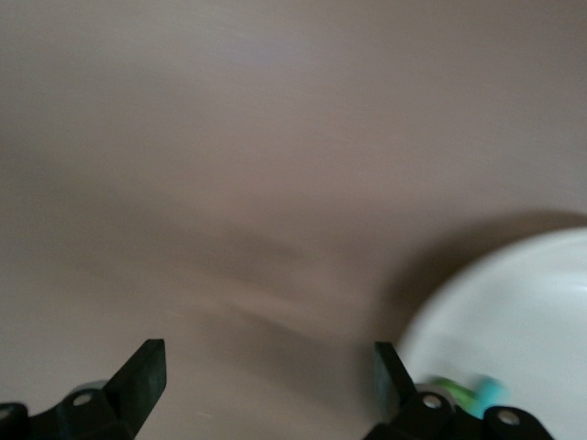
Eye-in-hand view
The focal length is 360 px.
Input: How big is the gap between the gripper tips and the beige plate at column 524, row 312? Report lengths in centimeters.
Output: Close to 14.7 centimeters.
